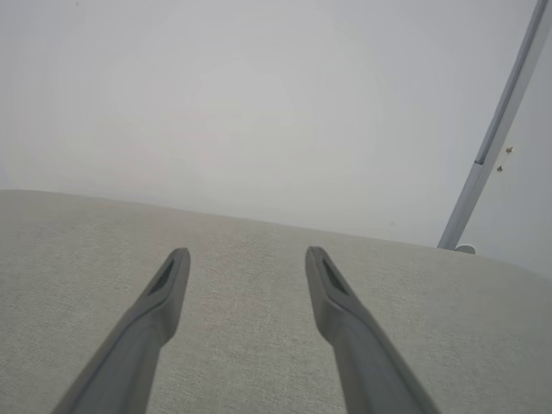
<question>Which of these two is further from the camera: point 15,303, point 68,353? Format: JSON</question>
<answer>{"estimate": "point 15,303"}</answer>
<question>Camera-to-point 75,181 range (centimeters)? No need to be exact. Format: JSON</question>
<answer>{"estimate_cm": 66}</answer>
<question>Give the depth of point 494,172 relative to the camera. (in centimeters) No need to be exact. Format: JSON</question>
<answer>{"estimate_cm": 62}</answer>
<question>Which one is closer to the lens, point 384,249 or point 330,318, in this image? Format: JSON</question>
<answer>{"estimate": "point 330,318"}</answer>
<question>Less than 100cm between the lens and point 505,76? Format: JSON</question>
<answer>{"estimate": true}</answer>
